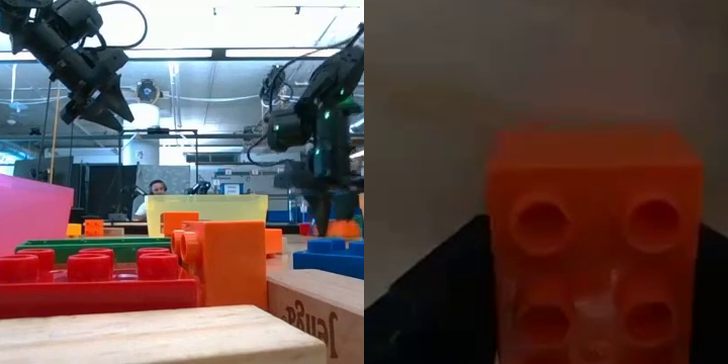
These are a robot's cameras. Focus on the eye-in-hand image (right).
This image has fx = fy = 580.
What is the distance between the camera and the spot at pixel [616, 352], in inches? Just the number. 3.6
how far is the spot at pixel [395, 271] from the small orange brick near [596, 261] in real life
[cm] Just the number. 5.2
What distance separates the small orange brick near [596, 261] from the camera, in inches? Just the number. 3.4
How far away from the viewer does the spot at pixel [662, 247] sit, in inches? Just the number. 3.3
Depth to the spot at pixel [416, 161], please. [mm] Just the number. 112
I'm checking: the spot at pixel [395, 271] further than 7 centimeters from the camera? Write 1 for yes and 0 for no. 1
